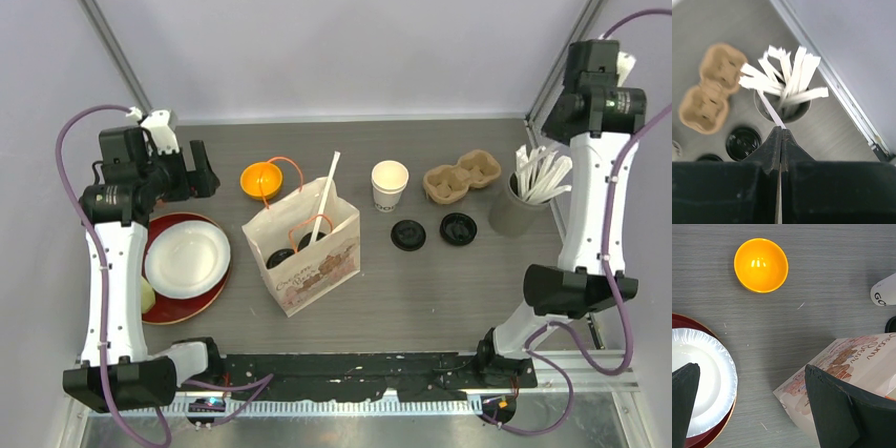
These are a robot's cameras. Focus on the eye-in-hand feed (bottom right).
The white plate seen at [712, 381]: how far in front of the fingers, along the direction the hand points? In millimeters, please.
Roughly 115 millimeters.
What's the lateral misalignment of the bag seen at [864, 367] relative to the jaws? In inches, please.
Right by 6.0 inches.
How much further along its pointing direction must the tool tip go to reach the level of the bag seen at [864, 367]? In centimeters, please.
Roughly 6.1 centimeters.
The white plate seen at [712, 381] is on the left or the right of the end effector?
Left.
